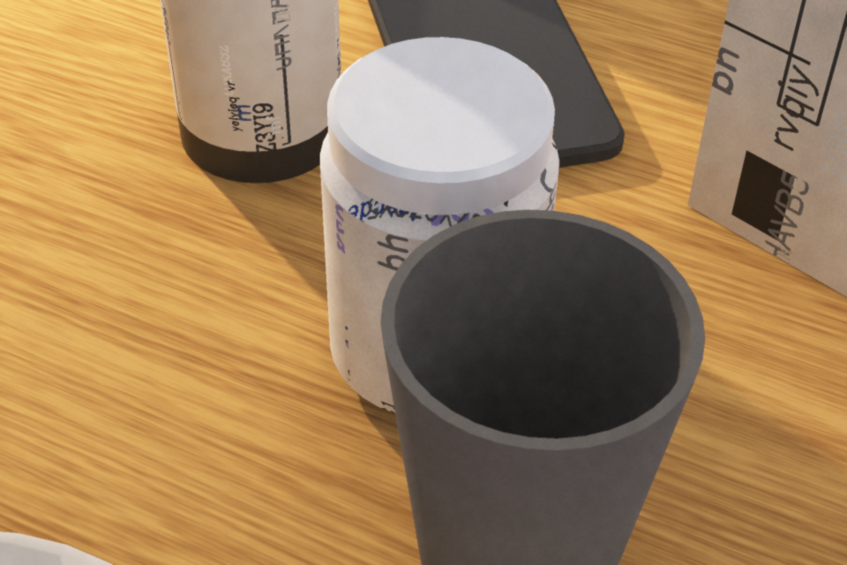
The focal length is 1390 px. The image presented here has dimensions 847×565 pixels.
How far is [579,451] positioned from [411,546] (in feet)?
0.385

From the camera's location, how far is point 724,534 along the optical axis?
397 mm

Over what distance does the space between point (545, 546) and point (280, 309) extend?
6.41 inches

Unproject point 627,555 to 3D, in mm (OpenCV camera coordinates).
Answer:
(58, 77, 392)

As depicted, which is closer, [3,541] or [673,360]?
[673,360]

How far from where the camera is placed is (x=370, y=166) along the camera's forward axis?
14.02 inches

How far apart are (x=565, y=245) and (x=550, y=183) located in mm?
43

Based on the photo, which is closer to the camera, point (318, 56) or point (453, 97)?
point (453, 97)

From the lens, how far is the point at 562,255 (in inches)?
13.44

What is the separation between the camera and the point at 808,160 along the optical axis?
44.1cm

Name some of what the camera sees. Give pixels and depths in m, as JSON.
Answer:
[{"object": "cup", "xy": [535, 368], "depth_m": 0.367}]

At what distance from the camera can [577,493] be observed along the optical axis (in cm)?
30.3

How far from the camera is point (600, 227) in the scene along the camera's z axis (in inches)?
13.11

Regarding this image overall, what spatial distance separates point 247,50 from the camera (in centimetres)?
45.6

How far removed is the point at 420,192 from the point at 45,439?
5.78 inches

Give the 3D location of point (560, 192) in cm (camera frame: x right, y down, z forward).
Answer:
(4.9, -3.2, 49.6)

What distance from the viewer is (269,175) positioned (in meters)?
0.496

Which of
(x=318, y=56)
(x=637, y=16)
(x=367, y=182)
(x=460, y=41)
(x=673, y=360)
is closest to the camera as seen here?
(x=673, y=360)
